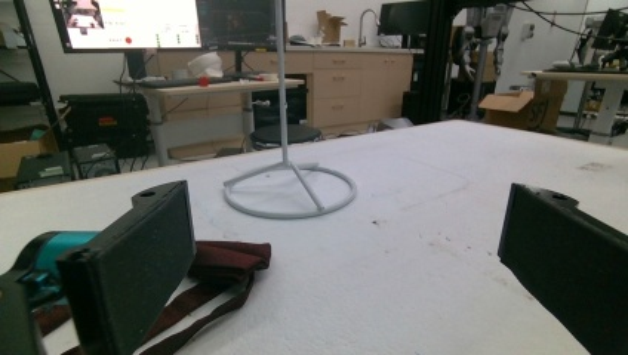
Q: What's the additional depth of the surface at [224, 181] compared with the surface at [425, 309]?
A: Around 0.5 feet.
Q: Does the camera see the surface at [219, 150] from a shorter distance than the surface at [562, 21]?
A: Yes.
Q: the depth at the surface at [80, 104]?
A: Around 7.5 feet.
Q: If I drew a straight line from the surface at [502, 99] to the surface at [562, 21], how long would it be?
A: Around 7.1 feet.
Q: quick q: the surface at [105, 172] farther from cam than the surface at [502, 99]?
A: No.
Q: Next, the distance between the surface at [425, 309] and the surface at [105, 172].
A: Around 5.4 feet.
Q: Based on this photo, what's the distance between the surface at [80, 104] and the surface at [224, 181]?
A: Around 8.3 feet.
